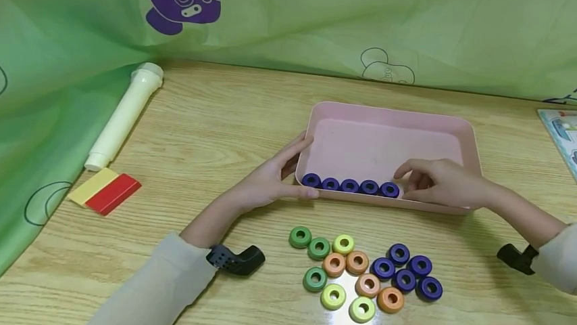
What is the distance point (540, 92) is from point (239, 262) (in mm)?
579

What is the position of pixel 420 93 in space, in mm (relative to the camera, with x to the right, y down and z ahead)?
(263, -152, 594)

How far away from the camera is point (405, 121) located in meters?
0.513

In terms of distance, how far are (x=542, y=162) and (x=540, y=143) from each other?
0.161 ft

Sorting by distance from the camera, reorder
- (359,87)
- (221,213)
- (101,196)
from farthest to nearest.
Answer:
(359,87) > (101,196) > (221,213)

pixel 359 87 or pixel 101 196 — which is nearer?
pixel 101 196

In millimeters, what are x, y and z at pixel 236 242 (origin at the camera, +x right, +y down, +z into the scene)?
(-65, 114, 443)

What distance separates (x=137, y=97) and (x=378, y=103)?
1.364 feet

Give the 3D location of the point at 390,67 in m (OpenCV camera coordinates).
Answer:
(0.187, -0.193, 0.550)

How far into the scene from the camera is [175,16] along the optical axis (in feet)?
1.740

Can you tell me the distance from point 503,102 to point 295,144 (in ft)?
1.412

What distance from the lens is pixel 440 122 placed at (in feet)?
1.650

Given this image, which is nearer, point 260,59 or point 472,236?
point 472,236

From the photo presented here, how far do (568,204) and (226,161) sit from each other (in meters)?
0.531

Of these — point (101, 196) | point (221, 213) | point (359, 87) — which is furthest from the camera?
point (359, 87)

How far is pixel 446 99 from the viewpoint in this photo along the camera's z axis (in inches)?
22.74

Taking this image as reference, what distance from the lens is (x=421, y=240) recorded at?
42.6cm

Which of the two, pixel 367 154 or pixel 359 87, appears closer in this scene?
pixel 367 154

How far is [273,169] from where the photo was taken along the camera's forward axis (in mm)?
431

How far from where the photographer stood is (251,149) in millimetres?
532

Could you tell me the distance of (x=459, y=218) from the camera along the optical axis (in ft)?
1.434

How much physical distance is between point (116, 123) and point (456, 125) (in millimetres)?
547

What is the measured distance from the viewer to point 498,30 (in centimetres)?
41.8
